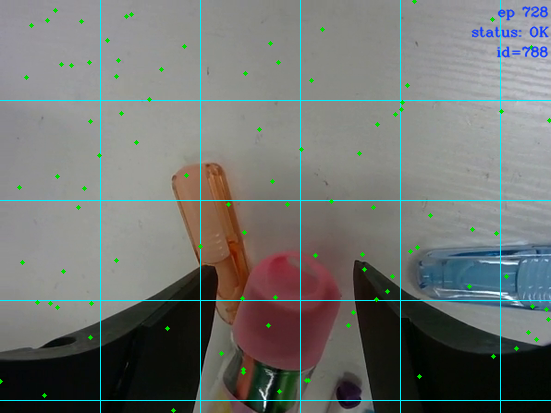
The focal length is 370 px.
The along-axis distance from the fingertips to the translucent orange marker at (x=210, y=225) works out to 3.3 centimetres.
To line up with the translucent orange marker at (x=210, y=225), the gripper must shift left.
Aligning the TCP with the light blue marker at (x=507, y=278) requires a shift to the right.
